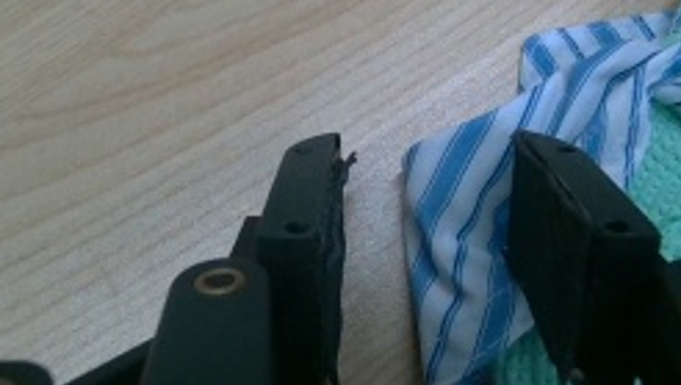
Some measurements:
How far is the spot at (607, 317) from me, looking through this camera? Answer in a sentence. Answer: That's 7 cm.
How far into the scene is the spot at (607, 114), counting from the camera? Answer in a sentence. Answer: It's roughly 10 cm from the lens.
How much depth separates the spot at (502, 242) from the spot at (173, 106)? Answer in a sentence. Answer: It's 2 cm farther away.
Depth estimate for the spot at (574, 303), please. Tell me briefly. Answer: Depth: 7 cm.
